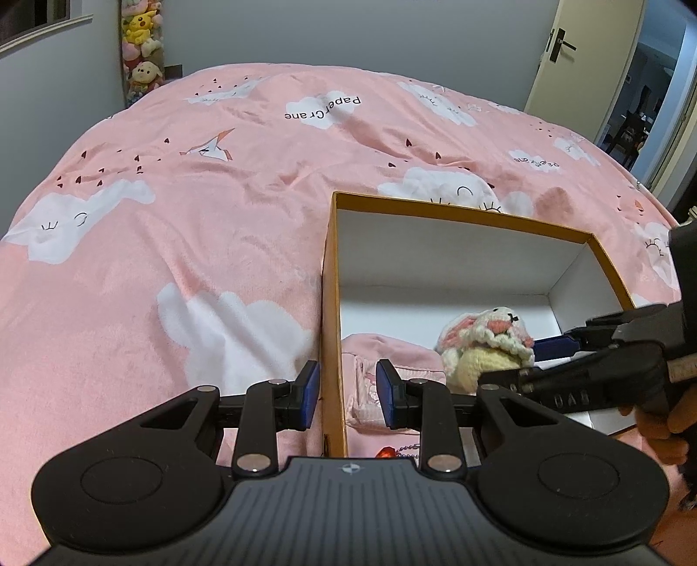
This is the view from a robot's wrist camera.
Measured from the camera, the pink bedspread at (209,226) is 11.8 in away.
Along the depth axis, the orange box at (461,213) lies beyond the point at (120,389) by 5.2 in.
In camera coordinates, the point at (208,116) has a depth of 21.1 in.
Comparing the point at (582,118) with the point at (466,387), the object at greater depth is the point at (582,118).
